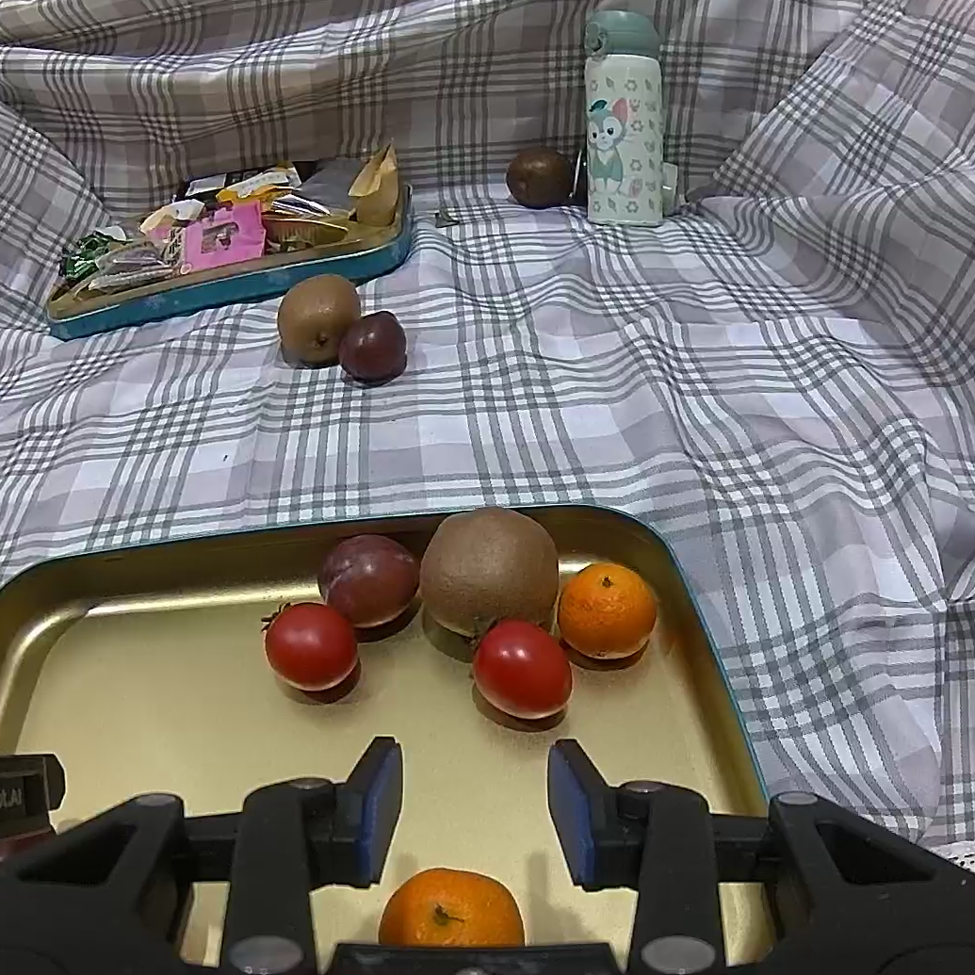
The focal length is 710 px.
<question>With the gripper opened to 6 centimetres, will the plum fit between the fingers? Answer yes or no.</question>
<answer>Yes.</answer>
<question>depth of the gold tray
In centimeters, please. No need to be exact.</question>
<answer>27 centimetres.</answer>
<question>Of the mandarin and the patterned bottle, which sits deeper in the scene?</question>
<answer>The patterned bottle.</answer>
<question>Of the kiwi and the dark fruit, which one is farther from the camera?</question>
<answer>The dark fruit.</answer>
